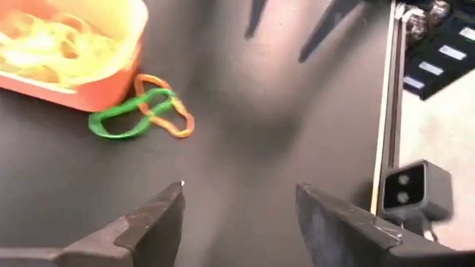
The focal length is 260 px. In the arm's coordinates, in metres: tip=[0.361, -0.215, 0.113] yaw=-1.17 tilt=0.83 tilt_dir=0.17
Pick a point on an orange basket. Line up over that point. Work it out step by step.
Orange basket: pixel (115, 15)
Going straight down, the gripper lands at: (197, 232)
Offset right in the picture ~ -0.086 m
Offset up in the picture ~ 0.182 m
Picture right, in the arm's axes = (cos(yaw), sin(yaw)) = (cos(-1.17), sin(-1.17)) = (0.390, -0.921)
Picture up, in the arm's axes = (-sin(yaw), cos(yaw)) = (0.921, 0.390)
Move = offset right * picture right + offset up * picture up = -0.086 * (0.390, -0.921) + 0.182 * (0.921, 0.390) = (0.134, 0.150) m
New position = tip + move = (0.361, -0.215) + (0.134, 0.150) = (0.495, -0.065) m
Distance to move = sqrt(0.134**2 + 0.150**2) = 0.201 m
Lined up to begin with (within 0.02 m)? 0.201 >= 0.02, so no
